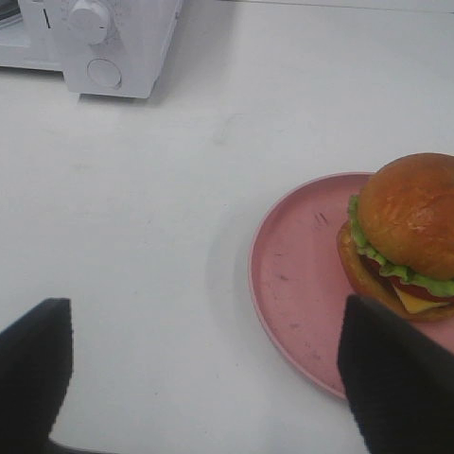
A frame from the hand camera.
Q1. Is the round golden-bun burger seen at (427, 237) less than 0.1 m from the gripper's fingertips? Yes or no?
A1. no

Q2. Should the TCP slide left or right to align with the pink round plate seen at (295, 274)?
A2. right

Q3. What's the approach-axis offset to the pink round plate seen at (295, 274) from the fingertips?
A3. 23.7 cm

